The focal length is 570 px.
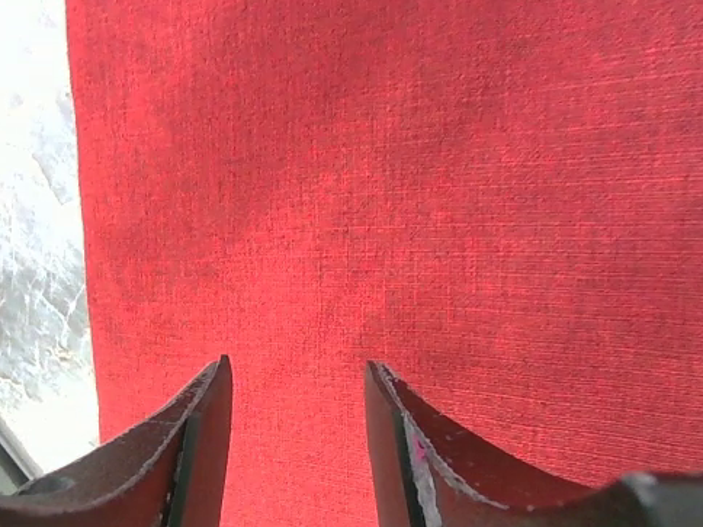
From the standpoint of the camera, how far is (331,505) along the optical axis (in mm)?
202

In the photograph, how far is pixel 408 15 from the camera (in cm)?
17.7

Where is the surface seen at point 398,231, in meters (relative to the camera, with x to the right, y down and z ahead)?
(0.015, -0.010, 0.184)

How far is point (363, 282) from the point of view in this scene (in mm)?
190

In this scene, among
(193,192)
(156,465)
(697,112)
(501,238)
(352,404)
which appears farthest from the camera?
(193,192)

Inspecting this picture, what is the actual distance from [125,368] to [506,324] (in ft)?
0.528

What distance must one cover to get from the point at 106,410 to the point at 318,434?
0.357 ft

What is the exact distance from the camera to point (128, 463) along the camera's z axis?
0.262ft

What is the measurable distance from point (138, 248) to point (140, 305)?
0.024 meters

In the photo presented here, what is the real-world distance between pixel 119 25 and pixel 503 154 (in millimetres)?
159

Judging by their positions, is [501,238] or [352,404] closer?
[501,238]

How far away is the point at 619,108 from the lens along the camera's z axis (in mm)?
157

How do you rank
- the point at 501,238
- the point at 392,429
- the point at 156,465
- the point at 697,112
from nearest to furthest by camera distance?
1. the point at 156,465
2. the point at 392,429
3. the point at 697,112
4. the point at 501,238

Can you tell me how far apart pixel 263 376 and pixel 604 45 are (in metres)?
0.150

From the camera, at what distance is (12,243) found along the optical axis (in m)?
0.263

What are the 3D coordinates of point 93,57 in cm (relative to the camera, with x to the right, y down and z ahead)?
(-10.7, -8.5, 23.1)

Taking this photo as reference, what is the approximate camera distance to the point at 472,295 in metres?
0.176

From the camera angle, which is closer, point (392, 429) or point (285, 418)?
point (392, 429)

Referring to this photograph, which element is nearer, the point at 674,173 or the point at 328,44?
the point at 674,173

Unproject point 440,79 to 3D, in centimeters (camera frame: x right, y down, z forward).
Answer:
(2.6, -5.5, 17.5)

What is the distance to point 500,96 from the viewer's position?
0.552 ft

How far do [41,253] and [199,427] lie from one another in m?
0.199

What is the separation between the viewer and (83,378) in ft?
0.823
